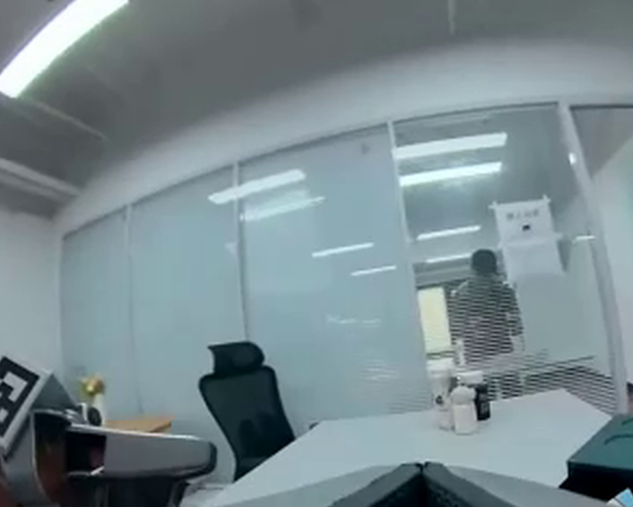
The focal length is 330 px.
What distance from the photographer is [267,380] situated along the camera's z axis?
1796 mm

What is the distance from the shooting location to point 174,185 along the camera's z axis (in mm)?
2480

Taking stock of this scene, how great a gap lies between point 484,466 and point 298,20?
3.049 meters

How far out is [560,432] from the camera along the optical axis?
57.8 centimetres

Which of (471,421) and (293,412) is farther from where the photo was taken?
(293,412)

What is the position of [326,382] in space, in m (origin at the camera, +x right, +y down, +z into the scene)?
(0.032, 0.722, 1.774)

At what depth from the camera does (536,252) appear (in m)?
1.491

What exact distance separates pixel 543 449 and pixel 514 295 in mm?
1138

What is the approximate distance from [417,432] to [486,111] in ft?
6.061

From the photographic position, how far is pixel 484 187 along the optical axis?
167.0cm

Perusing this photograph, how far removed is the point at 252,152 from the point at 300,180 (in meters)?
0.438

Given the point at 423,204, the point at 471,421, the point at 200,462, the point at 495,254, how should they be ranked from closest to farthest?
the point at 200,462
the point at 471,421
the point at 495,254
the point at 423,204

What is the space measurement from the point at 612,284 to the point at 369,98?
1.871m

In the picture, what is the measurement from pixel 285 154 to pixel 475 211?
125.5cm

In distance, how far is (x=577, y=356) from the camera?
4.251 feet

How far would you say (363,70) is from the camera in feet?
6.975

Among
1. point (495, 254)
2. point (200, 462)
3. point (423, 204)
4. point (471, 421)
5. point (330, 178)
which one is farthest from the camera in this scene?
point (330, 178)

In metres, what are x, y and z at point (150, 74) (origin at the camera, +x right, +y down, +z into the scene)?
(-1.621, -1.668, 2.980)

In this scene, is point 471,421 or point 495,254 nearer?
point 471,421

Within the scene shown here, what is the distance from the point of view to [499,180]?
1.646 meters

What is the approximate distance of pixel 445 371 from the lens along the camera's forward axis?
865mm

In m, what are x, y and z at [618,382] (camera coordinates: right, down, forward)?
(1.555, 0.663, 1.134)

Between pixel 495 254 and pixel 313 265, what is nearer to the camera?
pixel 495 254
